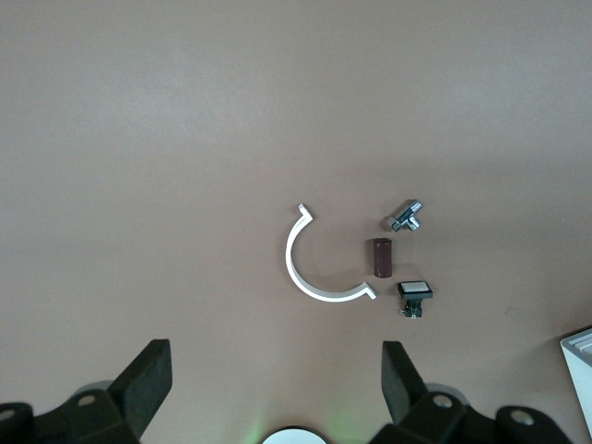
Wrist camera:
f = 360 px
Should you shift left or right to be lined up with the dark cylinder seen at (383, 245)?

right

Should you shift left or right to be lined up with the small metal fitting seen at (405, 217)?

right

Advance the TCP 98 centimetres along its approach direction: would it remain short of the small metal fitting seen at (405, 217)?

nope

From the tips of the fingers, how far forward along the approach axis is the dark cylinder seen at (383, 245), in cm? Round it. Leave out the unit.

41

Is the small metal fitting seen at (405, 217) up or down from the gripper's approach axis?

up

